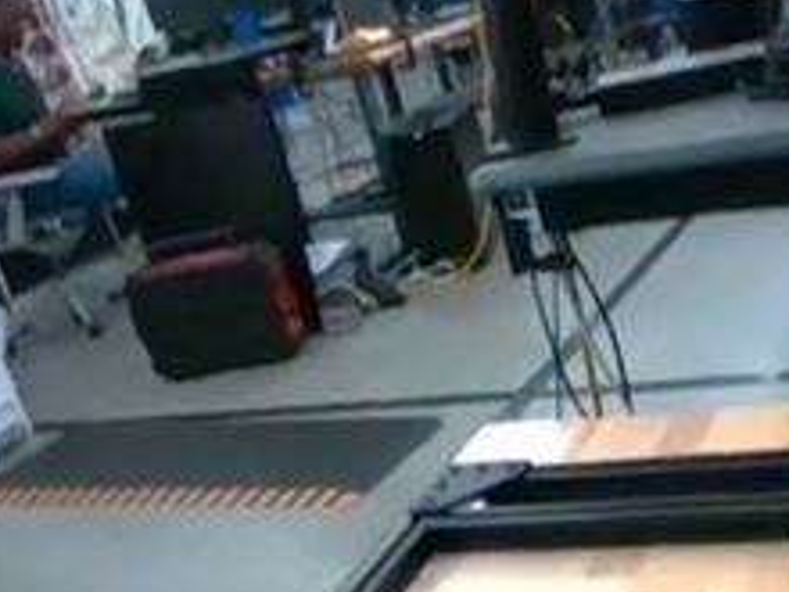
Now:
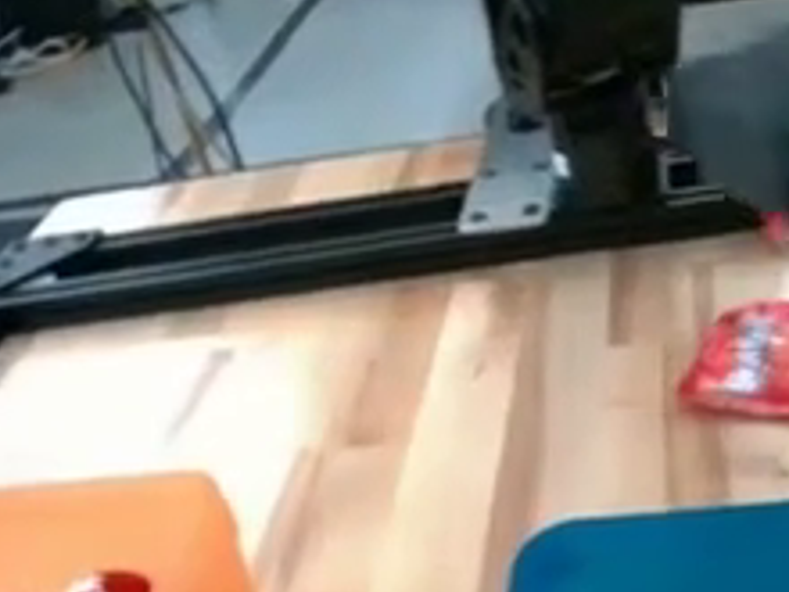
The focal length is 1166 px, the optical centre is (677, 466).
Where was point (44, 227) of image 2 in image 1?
[472, 451]
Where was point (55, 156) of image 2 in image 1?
[432, 362]
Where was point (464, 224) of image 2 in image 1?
out of view
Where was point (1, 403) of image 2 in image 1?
out of view
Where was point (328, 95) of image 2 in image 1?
[678, 321]
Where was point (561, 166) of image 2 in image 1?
out of view
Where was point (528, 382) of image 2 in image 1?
out of view
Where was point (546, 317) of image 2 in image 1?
out of view
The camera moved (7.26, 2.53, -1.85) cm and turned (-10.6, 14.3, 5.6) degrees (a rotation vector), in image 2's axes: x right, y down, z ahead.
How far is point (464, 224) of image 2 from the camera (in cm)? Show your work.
Match in image 1: out of view, so can't triangulate
Estimated depth: about 64.4 cm
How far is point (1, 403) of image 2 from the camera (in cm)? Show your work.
Match in image 1: out of view, so can't triangulate
Estimated depth: about 61.7 cm
